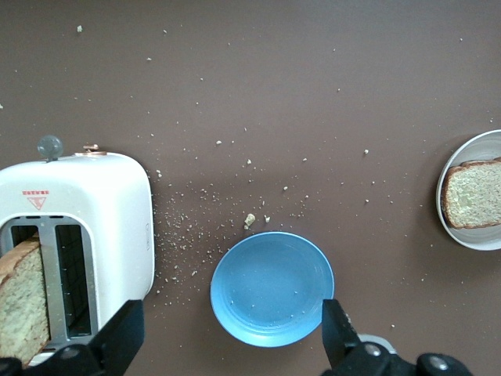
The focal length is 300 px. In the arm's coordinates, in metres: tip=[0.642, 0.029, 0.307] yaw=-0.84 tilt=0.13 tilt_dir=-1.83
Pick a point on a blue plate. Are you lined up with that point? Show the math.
Blue plate: at (272, 285)
Spot straight below the gripper: (232, 192)
Offset right in the picture ~ 0.060 m
Offset up in the picture ~ -0.156 m
Picture right, in the arm's axes = (cos(yaw), sin(yaw)) = (cos(-0.84), sin(-0.84)) = (0.667, -0.745)
Picture up, in the arm's axes = (-sin(yaw), cos(yaw)) = (0.745, 0.667)
Move = offset right * picture right + offset up * picture up = 0.060 * (0.667, -0.745) + (-0.156) * (0.745, 0.667) = (-0.076, -0.149) m
New position = tip + move = (0.642, 0.029) + (-0.076, -0.149) = (0.566, -0.120) m
Distance to move = sqrt((-0.076)**2 + (-0.149)**2) = 0.167 m
Lined up (within 0.02 m)? 0.167 >= 0.02, so no
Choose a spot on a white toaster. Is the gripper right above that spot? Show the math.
White toaster: at (78, 211)
Spot straight below the gripper: (232, 192)
Offset right in the picture ~ -0.150 m
Offset up in the picture ~ 0.019 m (as if seen from straight overhead; perspective puts the point's pixel below the landing spot)
Picture right, in the arm's axes = (cos(yaw), sin(yaw)) = (cos(-0.84), sin(-0.84)) = (0.667, -0.745)
Picture up, in the arm's axes = (-sin(yaw), cos(yaw)) = (0.745, 0.667)
Move = offset right * picture right + offset up * picture up = -0.150 * (0.667, -0.745) + 0.019 * (0.745, 0.667) = (-0.086, 0.124) m
New position = tip + move = (0.642, 0.029) + (-0.086, 0.124) = (0.556, 0.153) m
Distance to move = sqrt((-0.086)**2 + 0.124**2) = 0.151 m
Lined up (within 0.02 m)? 0.151 >= 0.02, so no
